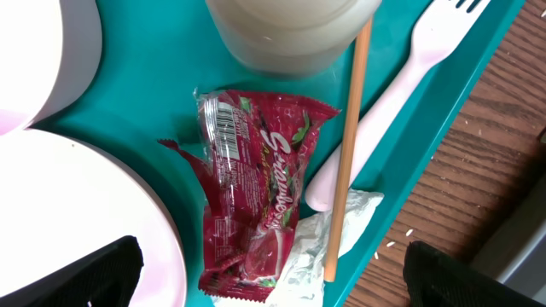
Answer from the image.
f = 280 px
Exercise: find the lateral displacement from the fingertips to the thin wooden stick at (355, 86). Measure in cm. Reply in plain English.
The left/right displacement of the thin wooden stick at (355, 86) relative to the tool tip is 4.5 cm to the right.
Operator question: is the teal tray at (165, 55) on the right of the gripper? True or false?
false
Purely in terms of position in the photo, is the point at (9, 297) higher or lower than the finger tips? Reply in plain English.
The point at (9, 297) is lower in the photo.
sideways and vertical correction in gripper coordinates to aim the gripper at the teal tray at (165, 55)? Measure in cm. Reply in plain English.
Aligning the claw with the teal tray at (165, 55) in the tool frame takes 6.2 cm to the left and 5.3 cm up.
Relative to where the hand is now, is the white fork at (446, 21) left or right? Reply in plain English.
To center on the white fork at (446, 21), the arm must translate right.
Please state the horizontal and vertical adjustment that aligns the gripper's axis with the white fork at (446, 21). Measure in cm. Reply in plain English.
To center the white fork at (446, 21) on the tool axis, the gripper moves 9.2 cm to the right and 7.1 cm up.
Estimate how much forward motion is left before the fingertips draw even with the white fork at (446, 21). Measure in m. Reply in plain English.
The gripper's remaining advance to be level with the white fork at (446, 21) is 0.091 m.
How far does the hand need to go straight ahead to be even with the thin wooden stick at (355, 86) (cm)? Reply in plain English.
Ignoring sideways offset, the thin wooden stick at (355, 86) is ahead of the fingertips along the tool axis by 8.0 cm.
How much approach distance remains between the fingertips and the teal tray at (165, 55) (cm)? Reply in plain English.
In the gripper's forward direction, the gap from the tips to the teal tray at (165, 55) measures 9.7 cm.
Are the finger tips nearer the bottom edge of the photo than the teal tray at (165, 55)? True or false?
True.
